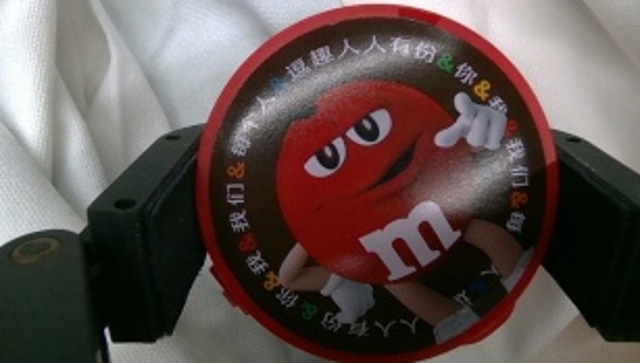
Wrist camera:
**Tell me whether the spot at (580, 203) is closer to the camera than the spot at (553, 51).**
Yes

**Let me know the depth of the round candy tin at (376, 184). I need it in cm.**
Roughly 7.7 cm

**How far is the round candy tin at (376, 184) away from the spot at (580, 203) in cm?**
Roughly 3.9 cm

